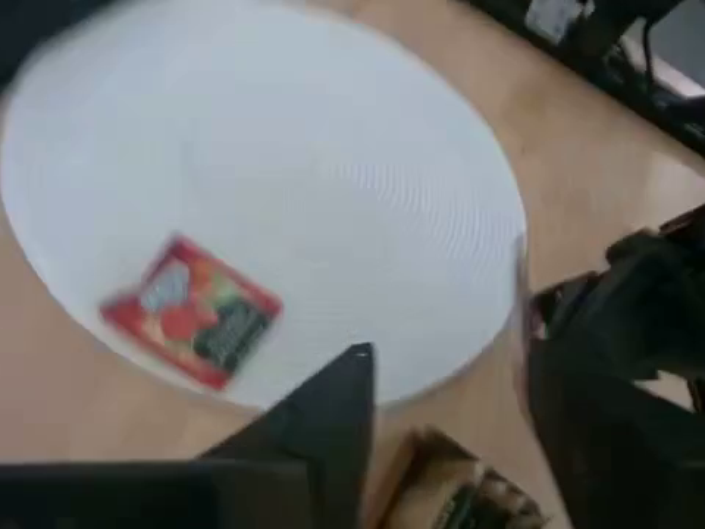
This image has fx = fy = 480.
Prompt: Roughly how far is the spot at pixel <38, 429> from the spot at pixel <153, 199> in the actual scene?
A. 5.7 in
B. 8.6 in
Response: A

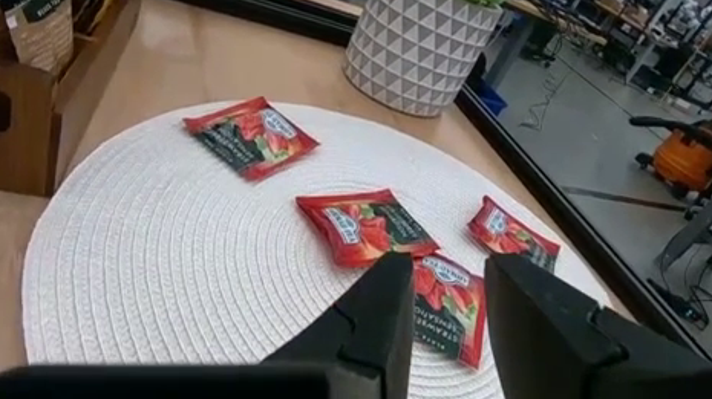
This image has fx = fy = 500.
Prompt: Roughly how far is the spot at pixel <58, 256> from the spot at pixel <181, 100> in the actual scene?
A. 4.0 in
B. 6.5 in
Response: B

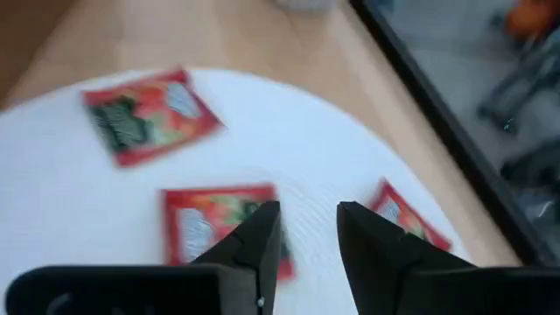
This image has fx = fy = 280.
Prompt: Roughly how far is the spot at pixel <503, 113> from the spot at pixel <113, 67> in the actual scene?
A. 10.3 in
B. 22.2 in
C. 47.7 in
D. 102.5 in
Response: D

